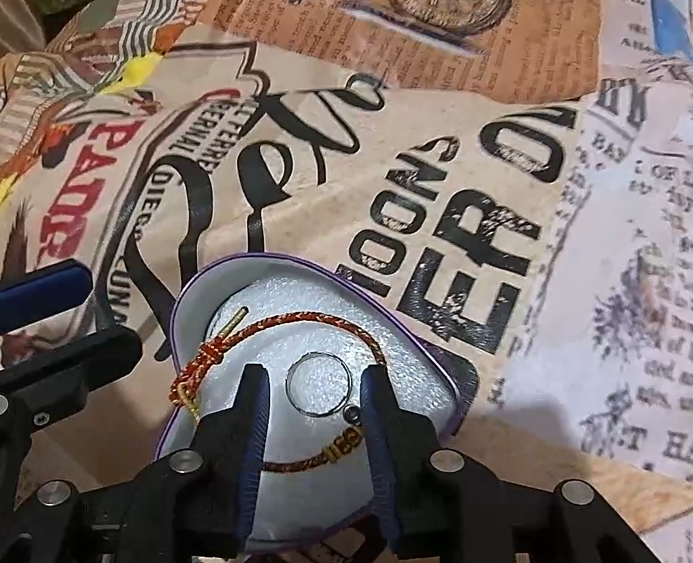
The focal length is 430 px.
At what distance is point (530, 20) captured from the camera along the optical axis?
31.0 cm

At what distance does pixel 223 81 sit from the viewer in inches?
12.78

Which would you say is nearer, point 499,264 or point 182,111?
point 499,264

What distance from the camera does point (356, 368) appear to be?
13.7 cm

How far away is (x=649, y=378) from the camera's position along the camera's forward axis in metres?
0.130

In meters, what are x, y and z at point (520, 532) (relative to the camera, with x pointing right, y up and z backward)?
(0.032, -0.045, -0.064)

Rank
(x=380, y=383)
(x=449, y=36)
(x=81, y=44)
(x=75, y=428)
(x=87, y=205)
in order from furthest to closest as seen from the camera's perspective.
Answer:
(x=81, y=44) → (x=449, y=36) → (x=87, y=205) → (x=75, y=428) → (x=380, y=383)

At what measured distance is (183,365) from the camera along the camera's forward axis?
0.138 meters

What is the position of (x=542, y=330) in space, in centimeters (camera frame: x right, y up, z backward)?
(7.3, -1.8, -15.0)

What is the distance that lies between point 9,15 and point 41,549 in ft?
5.790

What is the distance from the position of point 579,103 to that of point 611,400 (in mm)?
145

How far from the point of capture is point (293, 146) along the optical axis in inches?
8.54

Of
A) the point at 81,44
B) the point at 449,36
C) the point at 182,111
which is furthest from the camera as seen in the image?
the point at 81,44

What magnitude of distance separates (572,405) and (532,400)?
15 millimetres

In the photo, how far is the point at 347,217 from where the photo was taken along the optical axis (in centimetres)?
17.8

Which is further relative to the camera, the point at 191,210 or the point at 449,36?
the point at 449,36

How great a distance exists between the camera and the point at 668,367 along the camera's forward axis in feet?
0.423

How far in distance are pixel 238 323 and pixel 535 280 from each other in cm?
11.2

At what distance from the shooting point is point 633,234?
0.520ft

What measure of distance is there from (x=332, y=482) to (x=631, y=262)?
0.144 m

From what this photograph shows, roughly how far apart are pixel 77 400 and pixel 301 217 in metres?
0.112

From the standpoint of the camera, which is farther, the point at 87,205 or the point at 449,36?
the point at 449,36

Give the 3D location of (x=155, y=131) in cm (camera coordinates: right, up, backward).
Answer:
(-10.2, 8.1, -20.9)
